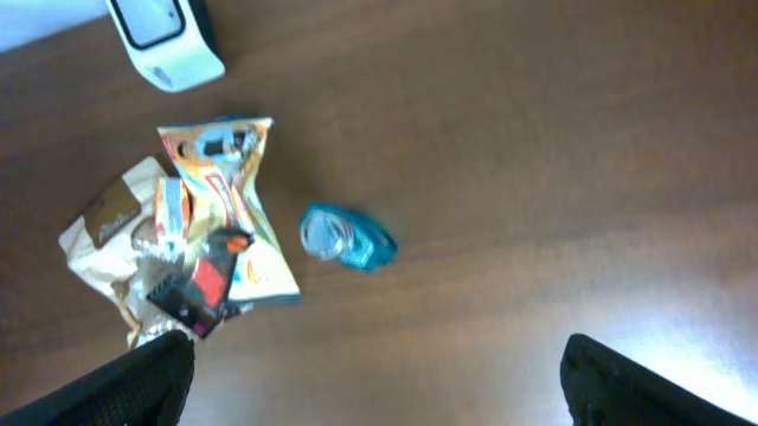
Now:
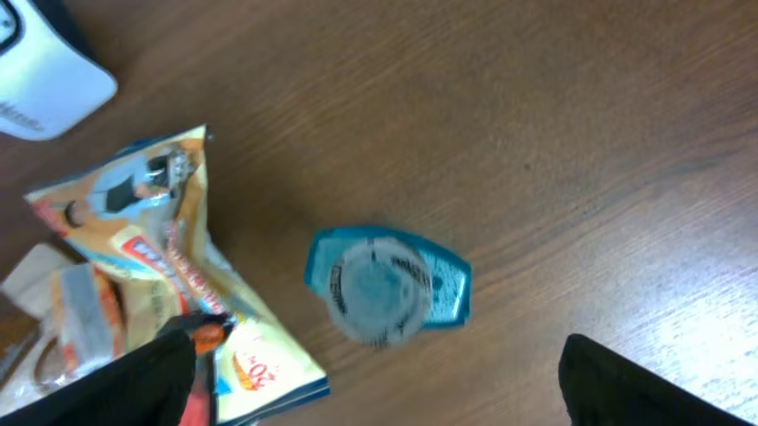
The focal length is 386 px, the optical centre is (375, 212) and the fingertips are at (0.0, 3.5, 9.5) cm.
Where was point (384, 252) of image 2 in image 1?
[329, 221]
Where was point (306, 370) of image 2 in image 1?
[289, 284]
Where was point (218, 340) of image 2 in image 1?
[243, 247]
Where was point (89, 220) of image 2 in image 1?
[191, 155]
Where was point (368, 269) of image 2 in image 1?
[322, 227]
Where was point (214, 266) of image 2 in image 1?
[253, 204]
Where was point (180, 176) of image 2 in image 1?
[249, 145]
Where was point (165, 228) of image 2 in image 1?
[233, 174]
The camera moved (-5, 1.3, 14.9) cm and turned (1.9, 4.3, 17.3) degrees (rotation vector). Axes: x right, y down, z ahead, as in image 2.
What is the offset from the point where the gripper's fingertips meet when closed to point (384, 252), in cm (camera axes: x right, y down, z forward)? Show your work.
Same point in image 1: (329, 221)
Lens distortion: small
Without the rotation = (329, 221) rotated by (-1.9, -4.3, -17.3) degrees = (306, 252)
Shift in x = 306 - 384 = -78 px
Pixels from centre = 306 - 375 = -69 px
Depth = (focal length * move right - pixels from centre * move ahead) / shift = (386 * (-5) - (-69) * 14.9) / (-78) = (-1930 - (-1028.1)) / (-78) = -901.9 / (-78) = 11.6 cm
Right of the camera = (x - centre x) * depth / focal length = (384 - 375) * 11.6 / 386 = 0.3 cm
Down from the camera = (y - centre y) * depth / focal length = (252 - 212) * 11.6 / 386 = 1.2 cm
From the fingertips = (right, down, depth) - fingertips = (0.3, 1.2, 11.6) - (0.0, 3.5, 9.5) = (0.3, -2.3, 2.1) cm
Between the fingers? no
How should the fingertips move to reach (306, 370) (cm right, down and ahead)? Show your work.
Same point in image 1: (289, 284)
Lens distortion: small
Without the rotation = (289, 284) rotated by (-1.9, -4.3, -17.3) degrees = (286, 326)
Shift in y = 326 - 370 = -44 px
Pixels from centre = 326 - 212 = 114 px
Depth = (focal length * move down - pixels from centre * move ahead) / shift = (386 * 1.3 - 114 * 14.9) / (-44) = (501.8 - 1698.6) / (-44) = -1196.8 / (-44) = 27.2 cm
Right of the camera = (x - centre x) * depth / focal length = (306 - 375) * 27.2 / 386 = -4.9 cm
Down from the camera = (y - centre y) * depth / focal length = (370 - 212) * 27.2 / 386 = 11.1 cm
From the fingertips = (right, down, depth) - fingertips = (-4.9, 11.1, 27.2) - (0.0, 3.5, 9.5) = (-4.9, 7.6, 17.7) cm
Between the fingers? no
